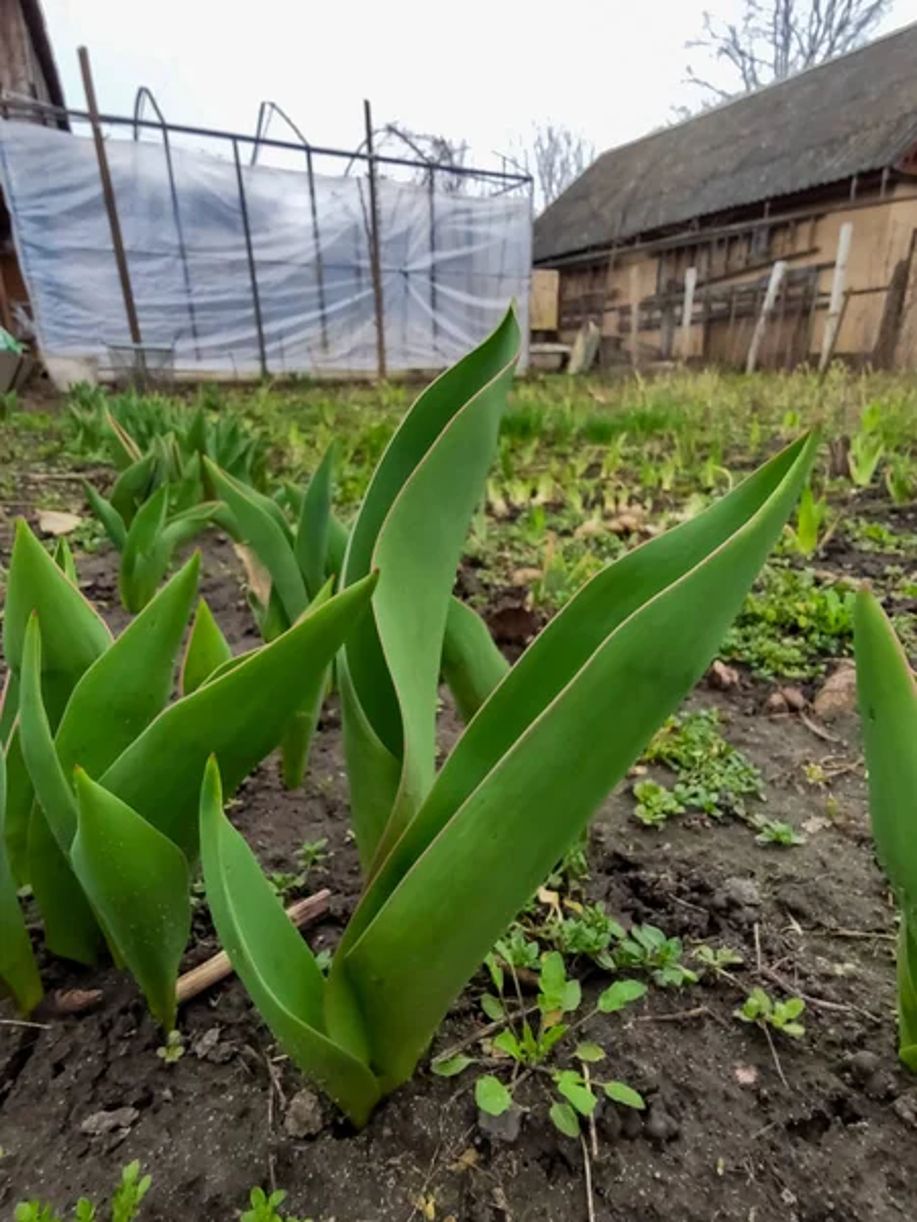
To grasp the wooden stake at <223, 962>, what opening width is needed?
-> 0.3 in
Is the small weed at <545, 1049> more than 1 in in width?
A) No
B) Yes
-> B)
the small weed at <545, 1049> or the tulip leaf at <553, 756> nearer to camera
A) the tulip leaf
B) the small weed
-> A)
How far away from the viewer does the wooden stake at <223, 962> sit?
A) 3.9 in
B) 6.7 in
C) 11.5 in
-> C)
